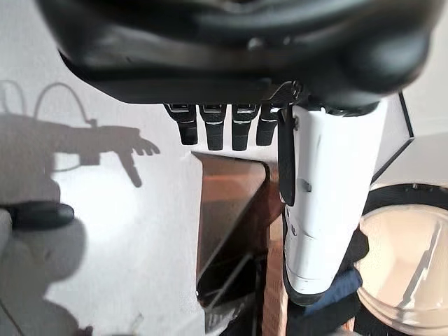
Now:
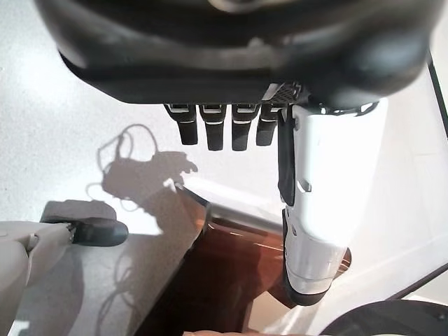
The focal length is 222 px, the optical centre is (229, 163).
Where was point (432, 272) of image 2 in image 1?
[385, 164]
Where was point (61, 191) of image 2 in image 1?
[110, 187]
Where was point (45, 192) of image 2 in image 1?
[97, 192]
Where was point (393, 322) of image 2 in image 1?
[383, 203]
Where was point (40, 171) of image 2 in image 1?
[85, 176]
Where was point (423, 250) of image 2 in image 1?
[378, 150]
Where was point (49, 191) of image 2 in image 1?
[100, 191]
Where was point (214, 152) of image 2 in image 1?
hidden
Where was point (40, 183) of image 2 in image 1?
[89, 186]
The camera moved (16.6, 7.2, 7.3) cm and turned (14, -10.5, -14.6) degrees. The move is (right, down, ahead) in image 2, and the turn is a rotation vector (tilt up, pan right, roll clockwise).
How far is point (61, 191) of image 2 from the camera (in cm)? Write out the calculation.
Match in image 1: (110, 187)
Lens distortion: small
With the camera's turn undone = (110, 187) rotated by (-14, 10.5, 14.6) degrees = (146, 214)
Parallax in x = 146 - 61 = 85 px
Pixels from centre = 146 - 229 = -83 px
Depth = (focal length * move right - pixels from centre * move ahead) / parallax = (222 * 16.6 - (-83) * 7.3) / 85 = (3685.2 - (-605.9)) / 85 = 4291.1 / 85 = 50.5 cm
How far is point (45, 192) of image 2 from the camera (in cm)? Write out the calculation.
Match in image 1: (97, 192)
Lens distortion: small
With the camera's turn undone = (97, 192) rotated by (-14, 10.5, 14.6) degrees = (133, 216)
Parallax in x = 133 - 45 = 88 px
Pixels from centre = 133 - 229 = -96 px
Depth = (focal length * move right - pixels from centre * move ahead) / parallax = (222 * 16.6 - (-96) * 7.3) / 88 = (3685.2 - (-700.8)) / 88 = 4386 / 88 = 49.8 cm
